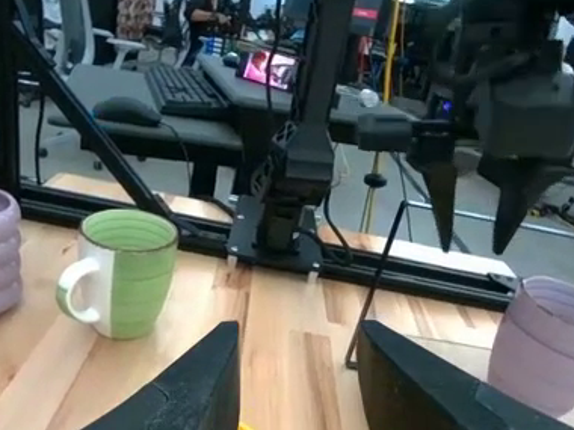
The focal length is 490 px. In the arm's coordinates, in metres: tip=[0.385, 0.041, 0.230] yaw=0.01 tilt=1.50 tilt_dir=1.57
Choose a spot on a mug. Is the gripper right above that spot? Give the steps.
Mug: at (564, 350)
Going straight down, the gripper lands: below the picture
Gap right in the picture ≈ 0.258 m
Gap up in the picture ≈ 0.225 m
Picture right, in the arm's axes = (cos(yaw), sin(yaw)) = (cos(0.01), sin(0.01)) = (1.000, 0.010)
Picture up, in the arm's axes = (-sin(yaw), cos(yaw)) = (-0.010, 1.000)
Move = gap right × picture right + gap up × picture up = 0.258 × (1.000, 0.010) + 0.225 × (-0.010, 1.000) = (0.256, 0.228) m
Target = tip + move = (0.385, 0.041) + (0.256, 0.228) = (0.641, 0.269) m
Length of the move = √(0.256² + 0.228²) = 0.343 m
Lined up (within 0.02 m)? 0.343 ≥ 0.02, so no
